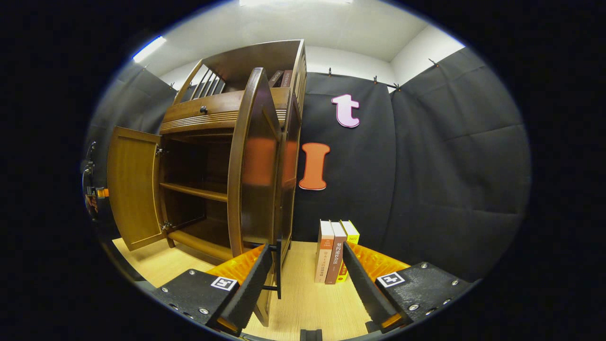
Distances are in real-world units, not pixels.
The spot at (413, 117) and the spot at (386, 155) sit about 38.1 cm from each other.
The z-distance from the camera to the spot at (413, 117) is 77.8 cm.
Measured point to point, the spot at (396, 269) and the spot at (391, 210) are 103.4 cm apart.
